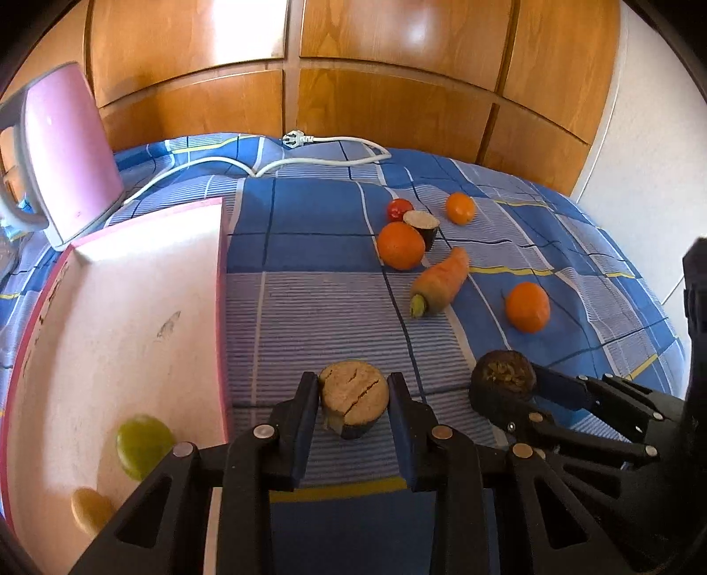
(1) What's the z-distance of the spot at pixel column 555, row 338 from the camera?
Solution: ~17.6 centimeters.
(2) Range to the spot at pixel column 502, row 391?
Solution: ~11.9 centimeters.
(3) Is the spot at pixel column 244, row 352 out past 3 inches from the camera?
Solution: Yes.
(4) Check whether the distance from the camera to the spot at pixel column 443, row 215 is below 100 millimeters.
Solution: No.
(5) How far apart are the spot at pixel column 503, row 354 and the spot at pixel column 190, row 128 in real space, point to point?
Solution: ~51.9 centimeters.
